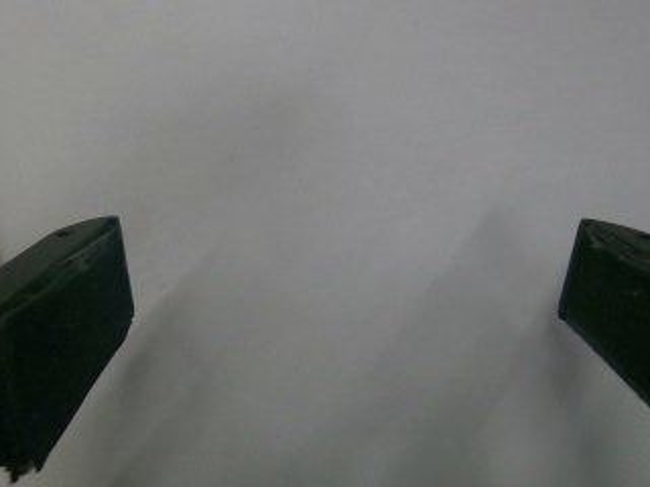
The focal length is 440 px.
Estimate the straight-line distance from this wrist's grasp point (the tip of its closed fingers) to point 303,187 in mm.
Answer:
25

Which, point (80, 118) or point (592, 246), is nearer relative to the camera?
point (592, 246)

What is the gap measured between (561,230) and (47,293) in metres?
0.12

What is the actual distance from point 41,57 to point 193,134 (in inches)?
2.38

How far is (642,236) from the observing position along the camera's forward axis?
0.08 m

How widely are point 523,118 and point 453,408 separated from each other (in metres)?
0.09

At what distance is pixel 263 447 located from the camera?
98 mm

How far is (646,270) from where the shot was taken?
0.07m

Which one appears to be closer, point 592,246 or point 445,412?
point 592,246

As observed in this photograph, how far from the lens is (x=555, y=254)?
117mm

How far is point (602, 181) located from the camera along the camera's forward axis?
4.96 inches

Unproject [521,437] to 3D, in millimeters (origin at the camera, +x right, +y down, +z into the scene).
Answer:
(44, 44, 100)

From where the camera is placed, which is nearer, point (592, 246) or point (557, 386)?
point (592, 246)

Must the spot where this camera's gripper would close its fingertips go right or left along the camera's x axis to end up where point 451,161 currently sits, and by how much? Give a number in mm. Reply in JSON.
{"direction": "right", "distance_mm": 29}

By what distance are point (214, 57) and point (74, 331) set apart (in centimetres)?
10.2

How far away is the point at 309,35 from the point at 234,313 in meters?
0.10

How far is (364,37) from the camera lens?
0.477 ft

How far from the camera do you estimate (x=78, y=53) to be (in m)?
0.14

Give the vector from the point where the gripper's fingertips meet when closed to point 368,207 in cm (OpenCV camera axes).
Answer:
(0.4, -1.2, 1.0)

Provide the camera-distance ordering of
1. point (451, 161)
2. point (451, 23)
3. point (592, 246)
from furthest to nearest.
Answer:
point (451, 23) → point (451, 161) → point (592, 246)

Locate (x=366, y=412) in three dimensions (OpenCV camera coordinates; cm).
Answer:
(0.9, 3.9, 10.1)

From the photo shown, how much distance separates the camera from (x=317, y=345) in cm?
10.7

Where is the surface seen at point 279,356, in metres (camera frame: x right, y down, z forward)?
(-0.011, 0.027, 0.106)

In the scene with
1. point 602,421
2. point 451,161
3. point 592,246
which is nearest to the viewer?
point 592,246

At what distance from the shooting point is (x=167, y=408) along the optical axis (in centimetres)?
10.1

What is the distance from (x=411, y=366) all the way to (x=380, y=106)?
0.252ft

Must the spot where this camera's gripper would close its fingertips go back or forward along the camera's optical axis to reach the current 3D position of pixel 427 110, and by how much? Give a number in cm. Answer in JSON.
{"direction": "forward", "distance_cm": 2.3}
